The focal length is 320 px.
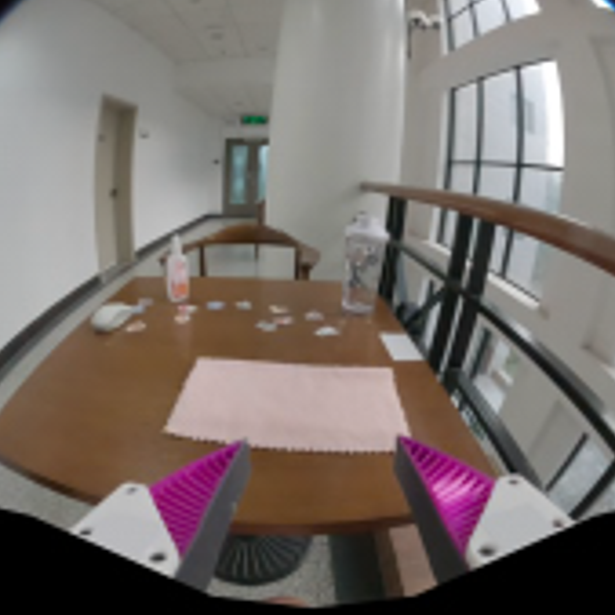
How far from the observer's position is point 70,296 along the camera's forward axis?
2.43m

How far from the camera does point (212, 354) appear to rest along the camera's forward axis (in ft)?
1.70

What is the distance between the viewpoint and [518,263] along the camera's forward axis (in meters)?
3.92

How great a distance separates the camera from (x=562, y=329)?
8.584ft

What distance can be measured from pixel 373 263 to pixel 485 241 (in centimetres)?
25.7

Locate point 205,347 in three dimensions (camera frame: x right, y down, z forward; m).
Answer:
(-0.180, 0.069, 0.540)

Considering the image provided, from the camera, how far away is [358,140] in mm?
1632

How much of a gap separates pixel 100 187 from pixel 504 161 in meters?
5.82

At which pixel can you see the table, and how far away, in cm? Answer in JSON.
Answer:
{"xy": [70, 423], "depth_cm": 31.5}

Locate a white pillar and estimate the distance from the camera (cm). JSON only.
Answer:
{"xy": [332, 78], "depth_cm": 148.5}

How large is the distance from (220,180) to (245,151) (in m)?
0.97

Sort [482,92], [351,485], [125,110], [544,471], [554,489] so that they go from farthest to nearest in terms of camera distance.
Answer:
[482,92] → [125,110] → [544,471] → [554,489] → [351,485]

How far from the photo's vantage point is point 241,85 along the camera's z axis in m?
4.66

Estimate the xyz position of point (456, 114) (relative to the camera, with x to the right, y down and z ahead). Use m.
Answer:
(3.056, -4.046, 5.154)

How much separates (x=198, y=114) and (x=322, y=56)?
5.25 metres

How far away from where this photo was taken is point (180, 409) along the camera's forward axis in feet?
1.25

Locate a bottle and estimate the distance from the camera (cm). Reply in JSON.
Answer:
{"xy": [176, 271], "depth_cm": 68.7}

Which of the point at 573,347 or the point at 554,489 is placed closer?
the point at 554,489

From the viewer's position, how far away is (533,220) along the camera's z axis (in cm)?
40.2

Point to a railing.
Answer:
(580, 260)

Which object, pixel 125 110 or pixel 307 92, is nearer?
pixel 307 92
